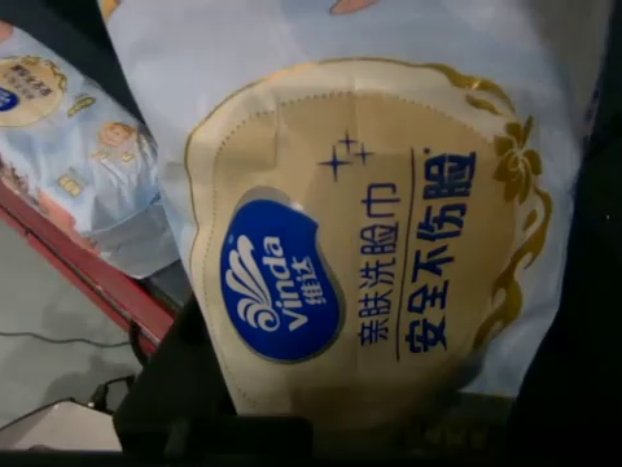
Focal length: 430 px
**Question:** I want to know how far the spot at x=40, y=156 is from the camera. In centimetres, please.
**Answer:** 24.9 cm

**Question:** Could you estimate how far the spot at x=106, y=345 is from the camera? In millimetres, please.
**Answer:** 1144 mm

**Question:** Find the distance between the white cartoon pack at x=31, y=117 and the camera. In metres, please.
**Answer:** 0.258 m

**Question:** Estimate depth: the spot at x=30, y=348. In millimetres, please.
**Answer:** 1134 mm

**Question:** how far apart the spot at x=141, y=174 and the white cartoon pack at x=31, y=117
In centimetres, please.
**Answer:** 7.6 cm

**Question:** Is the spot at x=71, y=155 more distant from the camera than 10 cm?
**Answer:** Yep

